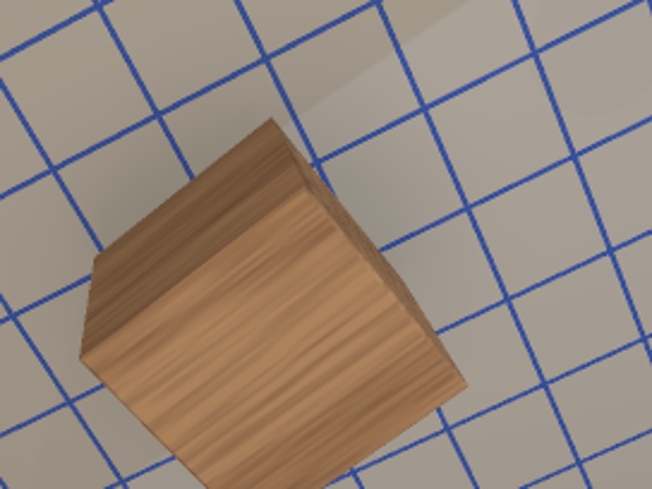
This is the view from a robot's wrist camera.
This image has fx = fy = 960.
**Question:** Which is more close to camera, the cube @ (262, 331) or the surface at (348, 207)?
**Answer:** cube @ (262, 331)

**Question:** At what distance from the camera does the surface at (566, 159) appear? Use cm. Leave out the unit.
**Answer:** 26.2

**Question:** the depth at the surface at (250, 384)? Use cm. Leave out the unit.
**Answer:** 20.3

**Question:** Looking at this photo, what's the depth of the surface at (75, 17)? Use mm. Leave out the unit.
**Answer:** 227

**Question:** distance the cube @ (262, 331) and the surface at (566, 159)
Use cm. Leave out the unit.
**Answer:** 10.6

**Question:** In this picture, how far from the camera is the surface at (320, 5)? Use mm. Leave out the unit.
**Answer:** 236

